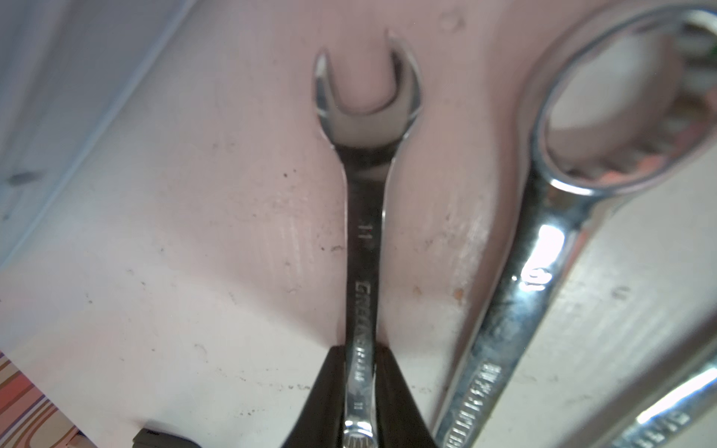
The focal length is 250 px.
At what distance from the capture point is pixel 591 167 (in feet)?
0.168

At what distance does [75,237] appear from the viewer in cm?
10.2

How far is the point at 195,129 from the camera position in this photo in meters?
0.068

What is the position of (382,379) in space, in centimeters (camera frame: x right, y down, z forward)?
(0.7, 4.5, 7.6)

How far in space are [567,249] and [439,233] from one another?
0.029 metres

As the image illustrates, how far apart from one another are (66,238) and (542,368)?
18.6cm

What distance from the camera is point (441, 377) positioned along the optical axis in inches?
3.69

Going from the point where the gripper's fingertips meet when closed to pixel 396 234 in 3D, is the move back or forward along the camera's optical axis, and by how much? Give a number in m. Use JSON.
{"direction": "back", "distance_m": 0.025}

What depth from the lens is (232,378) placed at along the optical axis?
0.419 ft

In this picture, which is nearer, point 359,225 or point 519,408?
point 359,225

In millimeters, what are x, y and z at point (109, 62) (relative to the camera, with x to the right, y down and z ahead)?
(-61, -37, 62)

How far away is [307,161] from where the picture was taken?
0.066 metres

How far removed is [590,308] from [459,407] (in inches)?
2.25

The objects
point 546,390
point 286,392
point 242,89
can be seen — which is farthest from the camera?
point 286,392

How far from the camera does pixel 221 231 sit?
0.083 meters

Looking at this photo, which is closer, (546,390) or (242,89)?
(242,89)

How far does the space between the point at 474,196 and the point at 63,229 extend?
15.3 centimetres

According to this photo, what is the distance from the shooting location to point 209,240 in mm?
86

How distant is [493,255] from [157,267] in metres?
0.121

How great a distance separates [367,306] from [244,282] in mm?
47

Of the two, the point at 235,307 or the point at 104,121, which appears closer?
the point at 104,121

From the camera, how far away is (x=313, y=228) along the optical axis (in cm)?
7.5

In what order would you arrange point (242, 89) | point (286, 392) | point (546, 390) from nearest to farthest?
point (242, 89) → point (546, 390) → point (286, 392)

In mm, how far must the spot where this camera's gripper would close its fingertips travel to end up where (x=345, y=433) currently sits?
30

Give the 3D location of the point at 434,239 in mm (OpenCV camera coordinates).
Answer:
(21, 5, 68)

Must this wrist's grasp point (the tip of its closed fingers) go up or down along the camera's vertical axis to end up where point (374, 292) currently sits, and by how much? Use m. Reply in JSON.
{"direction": "up", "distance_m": 0.029}

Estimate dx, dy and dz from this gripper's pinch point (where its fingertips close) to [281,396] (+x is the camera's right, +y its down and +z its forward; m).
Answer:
(-0.039, 0.033, 0.031)
